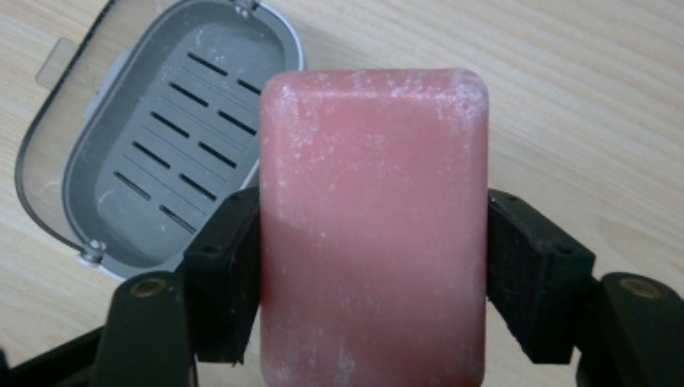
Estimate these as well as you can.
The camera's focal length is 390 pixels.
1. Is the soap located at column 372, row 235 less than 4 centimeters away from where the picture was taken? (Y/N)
N
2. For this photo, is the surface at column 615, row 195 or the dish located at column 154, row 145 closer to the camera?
dish located at column 154, row 145
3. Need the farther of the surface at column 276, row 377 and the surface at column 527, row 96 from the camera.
surface at column 527, row 96
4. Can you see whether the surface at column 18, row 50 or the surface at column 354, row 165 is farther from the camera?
surface at column 18, row 50
